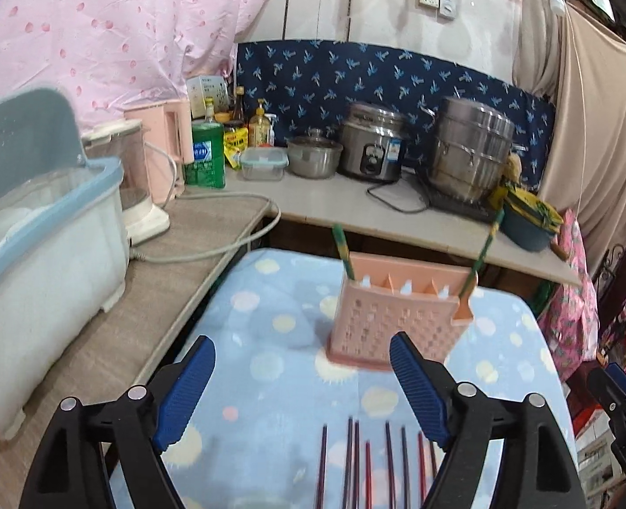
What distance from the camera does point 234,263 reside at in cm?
53.8

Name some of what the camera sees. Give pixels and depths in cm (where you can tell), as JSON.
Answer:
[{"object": "blue dotted cloth", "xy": [282, 399], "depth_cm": 30.5}, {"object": "pink slotted utensil holder", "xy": [401, 315], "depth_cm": 29.3}, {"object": "white-and-blue dish bin", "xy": [23, 285]}, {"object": "blender", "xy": [132, 184], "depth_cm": 46.5}, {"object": "rice cooker", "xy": [369, 142], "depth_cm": 80.3}]

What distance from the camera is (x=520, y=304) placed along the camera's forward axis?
498mm

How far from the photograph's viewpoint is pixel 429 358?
34.4 centimetres

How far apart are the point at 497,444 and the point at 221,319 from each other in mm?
467

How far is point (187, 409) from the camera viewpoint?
0.077m

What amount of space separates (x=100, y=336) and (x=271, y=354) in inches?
9.54

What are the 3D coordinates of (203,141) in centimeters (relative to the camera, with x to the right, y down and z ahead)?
(-27.6, -29.0, 60.2)

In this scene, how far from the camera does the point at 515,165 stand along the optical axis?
74.8 cm

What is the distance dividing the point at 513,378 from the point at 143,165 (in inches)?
31.58

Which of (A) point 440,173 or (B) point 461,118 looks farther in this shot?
(A) point 440,173

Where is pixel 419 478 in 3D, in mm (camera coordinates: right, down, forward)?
(131, 263, 218)

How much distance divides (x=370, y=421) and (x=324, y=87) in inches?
44.67

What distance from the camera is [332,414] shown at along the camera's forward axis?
29.3 centimetres

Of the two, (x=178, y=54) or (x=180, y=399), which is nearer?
(x=180, y=399)

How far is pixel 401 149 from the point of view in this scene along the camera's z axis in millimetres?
842

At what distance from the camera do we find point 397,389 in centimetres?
32.7

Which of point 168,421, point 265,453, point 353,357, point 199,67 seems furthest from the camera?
point 199,67
